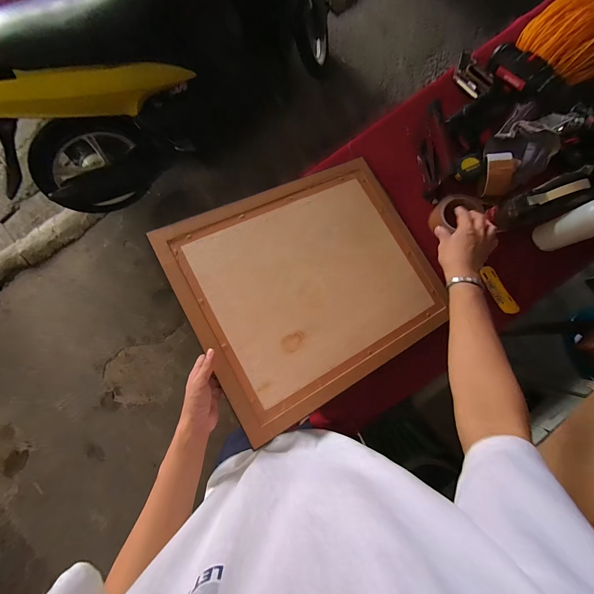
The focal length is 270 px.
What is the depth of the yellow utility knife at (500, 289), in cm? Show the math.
Edge pixels: (482, 267), (515, 314)
Physical size parallel to the image plane ≈ 13.5 cm
Apparent size = √((515 − 482)² + (314 − 267)²) = 57 px
Distance = focal length × physical size ÷ apparent size = 270 × 13.5 ÷ 57 = 63.9 cm
